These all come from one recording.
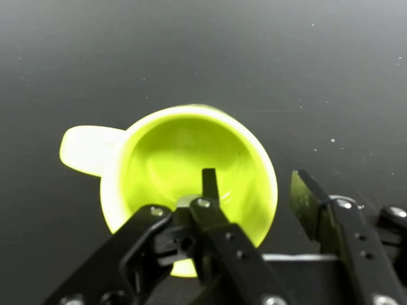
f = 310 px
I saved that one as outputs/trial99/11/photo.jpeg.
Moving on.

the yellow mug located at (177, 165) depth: 200 mm
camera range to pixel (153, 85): 236 mm
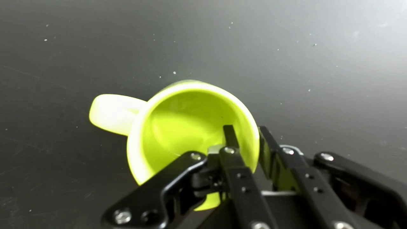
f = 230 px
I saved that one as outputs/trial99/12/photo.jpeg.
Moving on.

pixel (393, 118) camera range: 265 mm
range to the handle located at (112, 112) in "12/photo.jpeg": 166 mm
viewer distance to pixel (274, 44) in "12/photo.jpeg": 237 mm
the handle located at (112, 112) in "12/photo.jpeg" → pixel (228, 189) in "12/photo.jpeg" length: 109 mm
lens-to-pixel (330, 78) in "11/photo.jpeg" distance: 233 mm
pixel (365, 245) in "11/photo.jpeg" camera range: 93 mm
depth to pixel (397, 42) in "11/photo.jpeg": 228 mm
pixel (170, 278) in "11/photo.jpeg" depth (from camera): 265 mm
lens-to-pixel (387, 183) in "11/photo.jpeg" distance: 246 mm
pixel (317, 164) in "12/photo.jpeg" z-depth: 121 mm
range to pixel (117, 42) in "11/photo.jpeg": 231 mm
